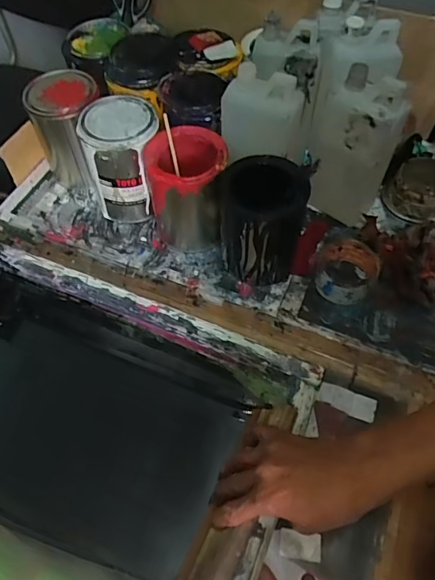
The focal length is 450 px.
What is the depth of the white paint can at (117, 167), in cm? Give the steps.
Endpoints: (122, 95), (108, 220)
Actual span ≈ 18.7 cm
Apparent span = √((122 - 108)² + (220 - 95)²) = 126 px
Distance from the camera = focal length · actual span / apparent span = 450 · 18.7 / 126 = 66.8 cm
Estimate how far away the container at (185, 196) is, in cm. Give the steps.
Endpoints: (185, 125), (185, 251)
Actual span ≈ 18.2 cm
Apparent span = 251 - 125 = 126 px
Distance from the camera = focal length · actual span / apparent span = 450 · 18.2 / 126 = 65.0 cm
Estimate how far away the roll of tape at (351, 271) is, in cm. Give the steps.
Endpoints: (345, 237), (345, 305)
Actual span ≈ 9.6 cm
Apparent span = 305 - 237 = 68 px
Distance from the camera = focal length · actual span / apparent span = 450 · 9.6 / 68 = 63.5 cm
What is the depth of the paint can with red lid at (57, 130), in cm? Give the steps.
Endpoints: (71, 69), (63, 185)
Actual span ≈ 18.5 cm
Apparent span = √((71 - 63)² + (185 - 69)²) = 116 px
Distance from the camera = focal length · actual span / apparent span = 450 · 18.5 / 116 = 71.8 cm
